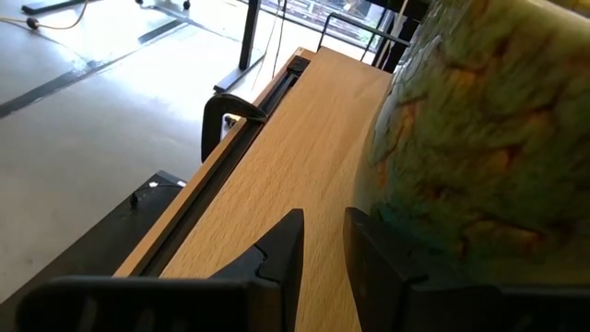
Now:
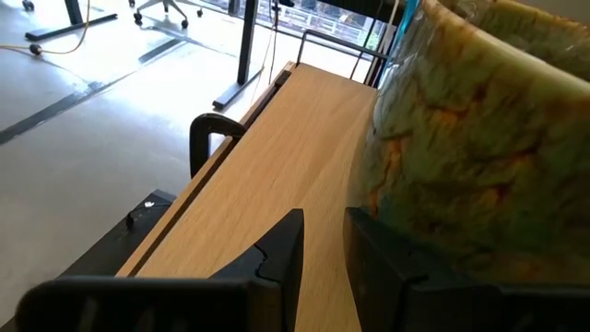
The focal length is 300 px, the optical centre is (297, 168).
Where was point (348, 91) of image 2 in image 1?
[369, 76]
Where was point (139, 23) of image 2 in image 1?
[140, 1]
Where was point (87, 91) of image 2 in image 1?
[85, 69]
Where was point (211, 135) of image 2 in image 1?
[225, 116]
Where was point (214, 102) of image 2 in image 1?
[215, 87]
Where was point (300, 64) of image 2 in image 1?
[321, 47]
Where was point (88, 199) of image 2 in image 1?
[86, 179]
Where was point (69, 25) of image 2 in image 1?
[68, 1]
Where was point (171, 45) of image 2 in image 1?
[173, 26]
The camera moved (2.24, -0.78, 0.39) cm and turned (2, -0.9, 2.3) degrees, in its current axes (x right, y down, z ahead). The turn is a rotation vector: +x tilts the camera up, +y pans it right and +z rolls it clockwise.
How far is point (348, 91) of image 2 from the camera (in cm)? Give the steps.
Same point in image 1: (369, 76)
Lens distortion: small
Corrected for the turn = (369, 76) rotated by (-2, 0.9, -2.3) degrees = (370, 84)
Parallax in x = 370 − 348 = 22 px
Pixels from centre = 370 − 297 = 73 px
Depth = (focal length × move right − pixels from centre × move ahead) / parallax = (300 × 2.24 − 73 × 0.39) / 22 = (672 − 28.47) / 22 = 643.53 / 22 = 29.3 cm
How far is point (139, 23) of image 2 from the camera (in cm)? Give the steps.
Same point in image 1: (140, 1)
Lens distortion: small
Corrected for the turn = (140, 1) rotated by (-2, 0.9, -2.3) degrees = (143, 22)
Parallax in x = 143 − 139 = 4 px, too small to triangulate
Depth by eye ≈ 242.7 cm
